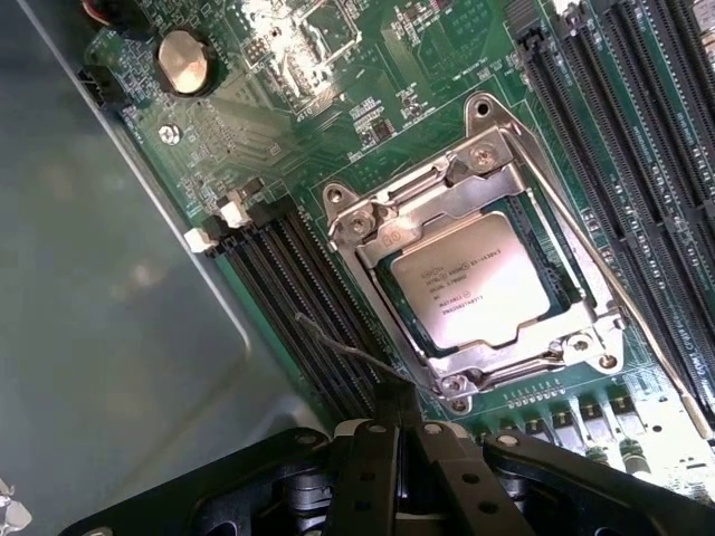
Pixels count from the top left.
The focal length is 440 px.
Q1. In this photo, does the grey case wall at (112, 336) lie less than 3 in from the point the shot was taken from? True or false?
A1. False

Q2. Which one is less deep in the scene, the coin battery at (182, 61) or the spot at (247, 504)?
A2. spot at (247, 504)

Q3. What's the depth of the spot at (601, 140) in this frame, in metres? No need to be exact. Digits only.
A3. 0.12

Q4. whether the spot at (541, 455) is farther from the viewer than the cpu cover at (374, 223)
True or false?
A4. False

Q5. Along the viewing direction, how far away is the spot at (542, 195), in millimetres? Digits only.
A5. 133

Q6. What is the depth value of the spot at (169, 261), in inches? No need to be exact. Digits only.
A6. 7

